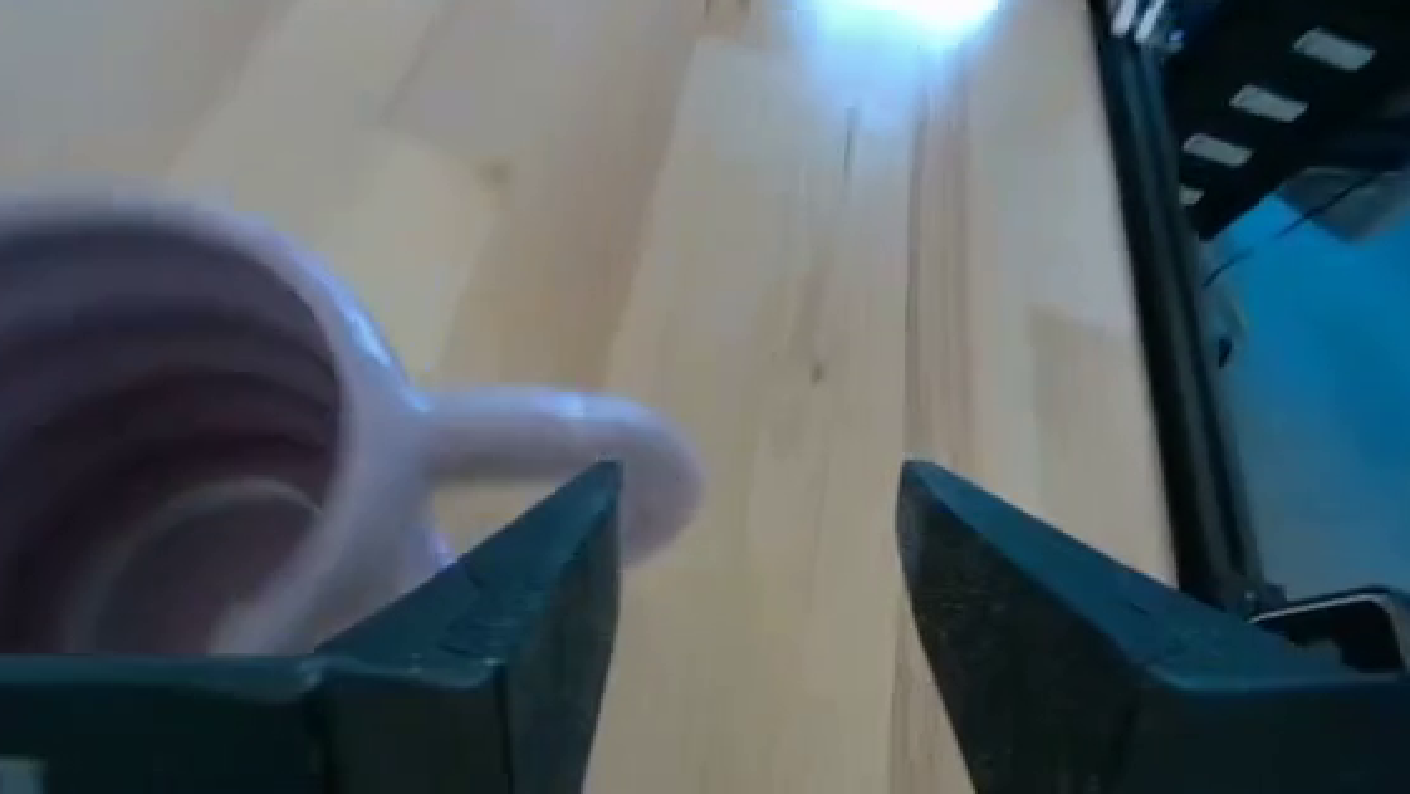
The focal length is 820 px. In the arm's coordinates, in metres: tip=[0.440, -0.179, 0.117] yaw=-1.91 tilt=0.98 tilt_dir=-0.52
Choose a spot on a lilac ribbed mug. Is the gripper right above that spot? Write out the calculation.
Lilac ribbed mug: pixel (164, 451)
Where the gripper would land: (603, 684)
Offset right in the image ≈ -0.097 m
Offset up in the image ≈ 0.024 m
Image right, in the arm's axes = (cos(yaw), sin(yaw)) = (cos(-1.91), sin(-1.91)) = (-0.333, -0.943)
Image up, in the arm's axes = (-sin(yaw), cos(yaw)) = (0.943, -0.333)
Move = offset right * image right + offset up * image up = -0.097 * (-0.333, -0.943) + 0.024 * (0.943, -0.333) = (0.055, 0.083) m
New position = tip + move = (0.440, -0.179) + (0.055, 0.083) = (0.495, -0.096) m
Length of the move = sqrt(0.055^2 + 0.083^2) = 0.100 m
Lined up (within 0.02 m)? 0.100 >= 0.02, so no
